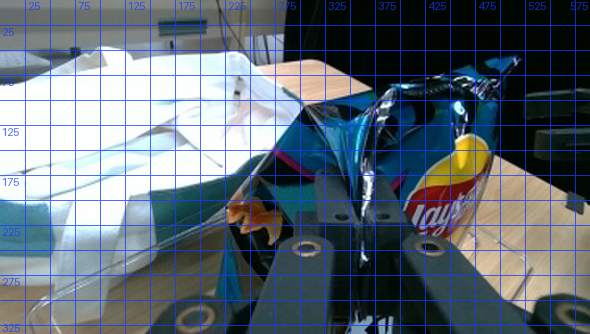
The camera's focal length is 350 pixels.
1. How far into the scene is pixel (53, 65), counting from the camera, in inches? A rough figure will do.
64 inches.
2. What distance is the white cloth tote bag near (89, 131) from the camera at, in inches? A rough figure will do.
14 inches.
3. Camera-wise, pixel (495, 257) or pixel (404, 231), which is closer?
Pixel (404, 231).
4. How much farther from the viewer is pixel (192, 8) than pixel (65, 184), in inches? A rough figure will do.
45 inches.
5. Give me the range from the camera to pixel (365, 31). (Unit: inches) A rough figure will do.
58 inches.
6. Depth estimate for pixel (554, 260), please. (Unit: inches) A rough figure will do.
14 inches.
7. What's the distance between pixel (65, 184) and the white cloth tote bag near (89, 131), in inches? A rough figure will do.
2 inches.
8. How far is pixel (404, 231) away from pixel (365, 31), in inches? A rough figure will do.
61 inches.
